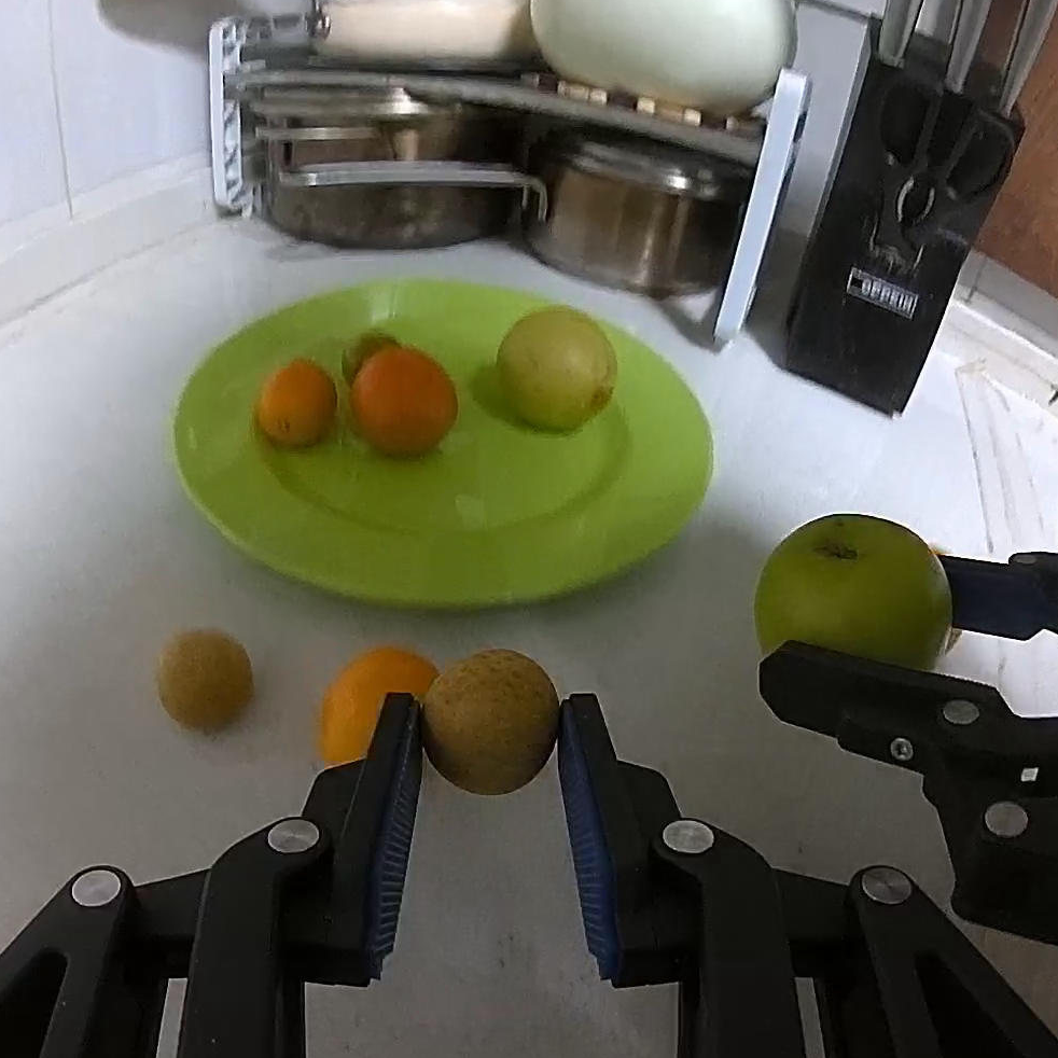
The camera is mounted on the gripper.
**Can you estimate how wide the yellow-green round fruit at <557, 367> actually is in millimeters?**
It measures about 51 mm.

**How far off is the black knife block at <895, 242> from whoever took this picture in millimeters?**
285 mm from the camera.

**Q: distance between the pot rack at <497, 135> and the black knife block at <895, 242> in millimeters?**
Around 265 mm.

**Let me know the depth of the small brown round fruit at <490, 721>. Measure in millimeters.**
111 mm.

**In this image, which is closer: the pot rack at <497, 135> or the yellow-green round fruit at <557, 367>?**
Going with the yellow-green round fruit.

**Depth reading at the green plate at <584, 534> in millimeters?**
Maybe 224 mm.

